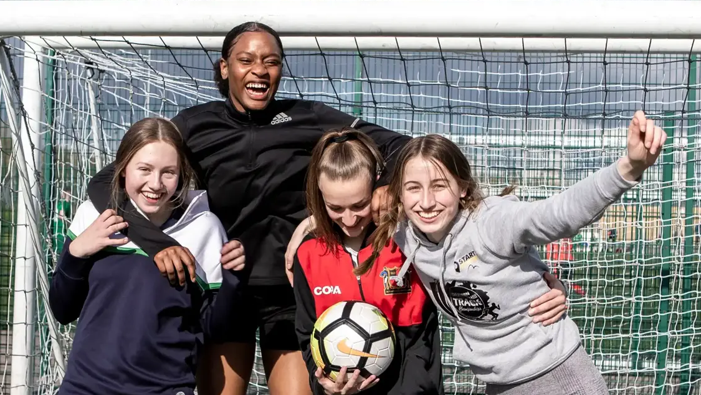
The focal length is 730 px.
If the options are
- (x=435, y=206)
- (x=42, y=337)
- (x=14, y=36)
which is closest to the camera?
(x=435, y=206)

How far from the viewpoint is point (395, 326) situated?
2383mm

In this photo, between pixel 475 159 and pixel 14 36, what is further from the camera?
pixel 475 159

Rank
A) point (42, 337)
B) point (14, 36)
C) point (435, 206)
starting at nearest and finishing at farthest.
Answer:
point (435, 206) → point (14, 36) → point (42, 337)

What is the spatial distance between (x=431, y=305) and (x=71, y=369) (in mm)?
1170

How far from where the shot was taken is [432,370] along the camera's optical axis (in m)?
2.33

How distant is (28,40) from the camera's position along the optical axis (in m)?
3.58

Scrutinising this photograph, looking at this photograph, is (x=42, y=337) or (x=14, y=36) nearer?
(x=14, y=36)

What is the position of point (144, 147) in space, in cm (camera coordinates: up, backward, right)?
(16, -239, -68)

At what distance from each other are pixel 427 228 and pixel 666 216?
3.97m

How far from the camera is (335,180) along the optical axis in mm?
2322

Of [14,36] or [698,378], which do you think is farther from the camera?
[698,378]

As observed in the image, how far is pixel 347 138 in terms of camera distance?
7.98 feet

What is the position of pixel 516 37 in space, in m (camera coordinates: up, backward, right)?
(0.60, -2.74, 0.63)

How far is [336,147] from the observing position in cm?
239

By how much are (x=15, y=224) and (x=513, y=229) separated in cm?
270

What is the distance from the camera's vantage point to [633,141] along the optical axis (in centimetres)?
180

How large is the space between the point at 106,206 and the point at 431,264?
109cm

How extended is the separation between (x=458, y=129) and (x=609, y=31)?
121 inches

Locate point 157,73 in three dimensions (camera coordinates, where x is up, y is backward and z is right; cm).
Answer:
(77, -451, -119)

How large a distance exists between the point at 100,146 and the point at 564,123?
119 inches

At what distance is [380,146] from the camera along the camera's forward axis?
261cm

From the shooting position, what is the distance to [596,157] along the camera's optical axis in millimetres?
4766
